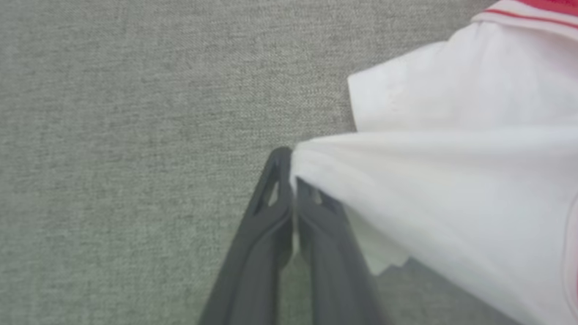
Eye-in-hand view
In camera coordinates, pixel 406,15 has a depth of 0.139m.
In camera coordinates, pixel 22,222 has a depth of 0.133m.
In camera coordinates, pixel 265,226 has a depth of 0.077m.
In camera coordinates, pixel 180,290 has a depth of 0.121m.
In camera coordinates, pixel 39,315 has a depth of 0.124m.
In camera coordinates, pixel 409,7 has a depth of 0.140m.
